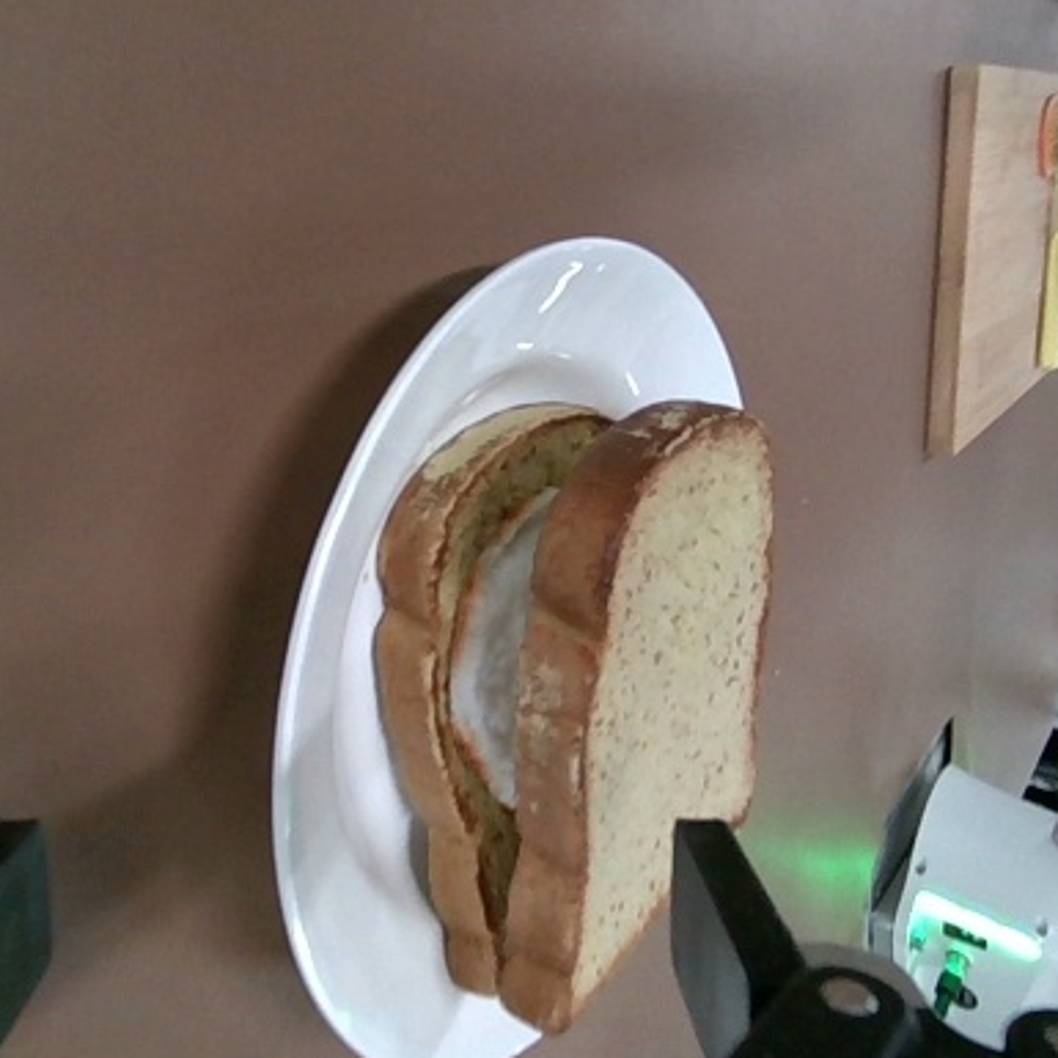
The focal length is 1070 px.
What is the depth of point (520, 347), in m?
0.273
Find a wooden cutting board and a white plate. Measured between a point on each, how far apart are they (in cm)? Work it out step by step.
Wooden cutting board: at (998, 193), depth: about 67.8 cm
White plate: at (581, 320), depth: about 28.7 cm
Offset across the image: about 34.8 cm
Depth offset = 67.8 - 28.7 = 39.1 cm
Straight-line distance = sqrt(offset across the image^2 + depth offset^2) = sqrt(34.8^2 + 39.1^2) = 52.3 cm
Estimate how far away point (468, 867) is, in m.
0.270
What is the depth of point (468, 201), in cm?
28.5
